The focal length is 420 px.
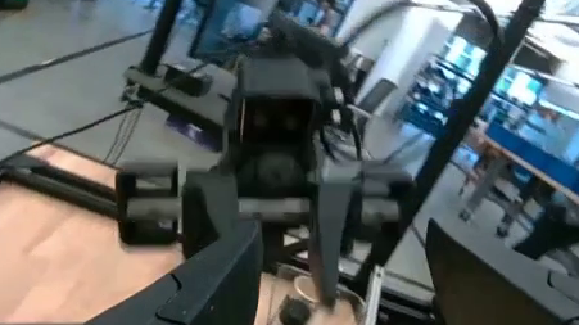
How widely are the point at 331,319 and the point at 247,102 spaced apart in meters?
0.678

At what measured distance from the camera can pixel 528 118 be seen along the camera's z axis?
16.768 feet

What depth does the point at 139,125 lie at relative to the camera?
3.223 meters

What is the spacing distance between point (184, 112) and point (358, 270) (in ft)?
2.027

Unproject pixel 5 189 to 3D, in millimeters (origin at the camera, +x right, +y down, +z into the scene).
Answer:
(-491, 47, 730)

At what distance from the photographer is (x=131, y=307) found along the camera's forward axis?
6.3 cm

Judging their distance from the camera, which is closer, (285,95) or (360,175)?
(285,95)

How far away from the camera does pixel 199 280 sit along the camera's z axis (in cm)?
7.2

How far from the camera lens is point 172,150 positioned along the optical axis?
10.111ft

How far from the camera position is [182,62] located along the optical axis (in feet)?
3.945

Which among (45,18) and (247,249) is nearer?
(247,249)

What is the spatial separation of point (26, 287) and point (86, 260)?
102mm

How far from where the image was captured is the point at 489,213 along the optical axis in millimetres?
4656

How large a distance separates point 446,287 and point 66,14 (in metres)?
5.689

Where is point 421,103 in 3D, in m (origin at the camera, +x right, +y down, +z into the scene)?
(1.709, -0.762, 5.311)

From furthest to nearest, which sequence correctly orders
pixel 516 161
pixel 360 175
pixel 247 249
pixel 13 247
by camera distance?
pixel 516 161
pixel 13 247
pixel 360 175
pixel 247 249

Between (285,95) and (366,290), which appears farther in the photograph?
(366,290)

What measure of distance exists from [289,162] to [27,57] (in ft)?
12.568

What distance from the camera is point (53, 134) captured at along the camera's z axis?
255.0 centimetres

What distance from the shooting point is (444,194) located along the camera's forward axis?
16.168ft

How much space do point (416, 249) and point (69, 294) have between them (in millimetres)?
3276

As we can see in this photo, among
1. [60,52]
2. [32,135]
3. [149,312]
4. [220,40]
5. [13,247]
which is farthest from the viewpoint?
[60,52]

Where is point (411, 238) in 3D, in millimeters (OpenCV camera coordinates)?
(1100, 682, 3713)
